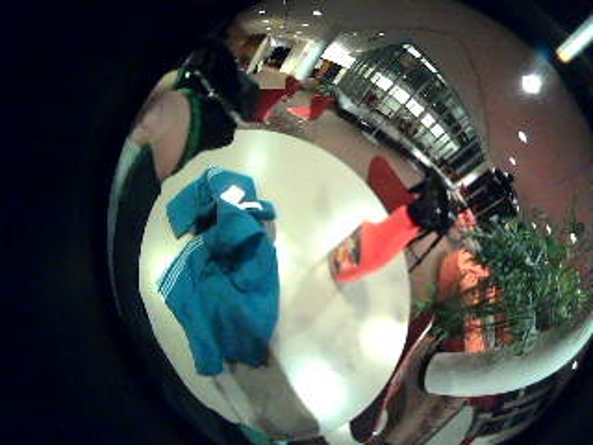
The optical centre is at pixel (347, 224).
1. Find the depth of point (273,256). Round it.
10 inches
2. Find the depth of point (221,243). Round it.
8 inches
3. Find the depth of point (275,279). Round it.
10 inches
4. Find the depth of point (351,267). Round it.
12 inches
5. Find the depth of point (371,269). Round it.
11 inches
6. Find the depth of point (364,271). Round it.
11 inches
